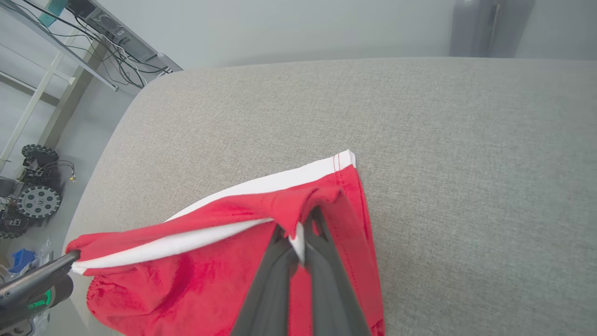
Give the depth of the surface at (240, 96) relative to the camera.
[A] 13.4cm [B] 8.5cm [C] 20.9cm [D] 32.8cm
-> [D]
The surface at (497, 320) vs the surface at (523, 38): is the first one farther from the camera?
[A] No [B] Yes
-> [A]
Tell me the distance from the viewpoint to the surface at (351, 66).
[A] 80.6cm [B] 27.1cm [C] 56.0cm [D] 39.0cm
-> [B]
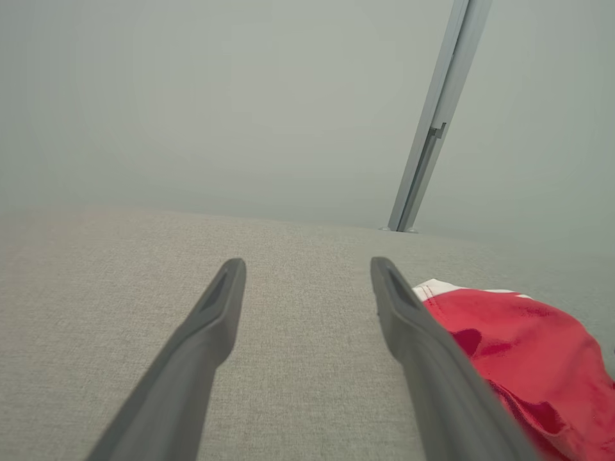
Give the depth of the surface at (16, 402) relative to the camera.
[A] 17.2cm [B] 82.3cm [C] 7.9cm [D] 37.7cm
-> [A]
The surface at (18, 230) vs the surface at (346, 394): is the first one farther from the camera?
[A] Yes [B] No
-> [A]
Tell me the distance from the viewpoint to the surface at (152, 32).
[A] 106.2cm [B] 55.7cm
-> [B]
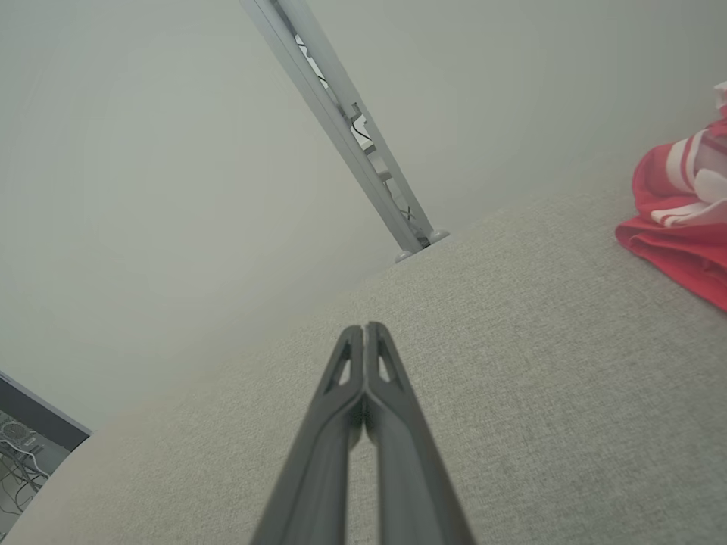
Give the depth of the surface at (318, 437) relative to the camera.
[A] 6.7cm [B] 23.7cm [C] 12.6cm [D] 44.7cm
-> [A]
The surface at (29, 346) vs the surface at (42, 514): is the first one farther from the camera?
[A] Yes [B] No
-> [A]
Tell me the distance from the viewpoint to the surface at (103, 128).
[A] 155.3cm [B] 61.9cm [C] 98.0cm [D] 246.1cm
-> [B]
